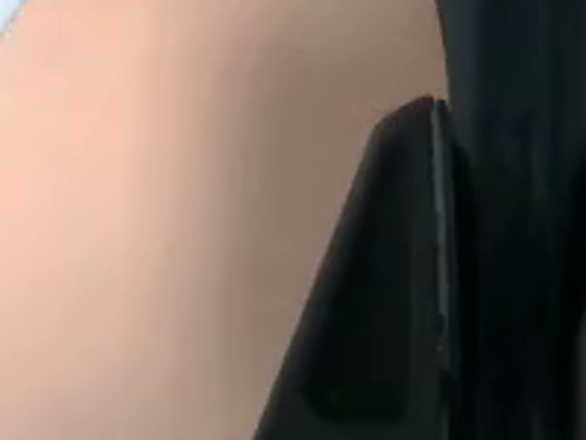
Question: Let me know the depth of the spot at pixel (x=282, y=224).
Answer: 19.0cm.

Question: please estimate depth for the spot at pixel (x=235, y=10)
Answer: 20.2cm.

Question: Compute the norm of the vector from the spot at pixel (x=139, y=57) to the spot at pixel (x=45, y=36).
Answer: 2.1cm.

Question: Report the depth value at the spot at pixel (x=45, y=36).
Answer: 20.9cm.

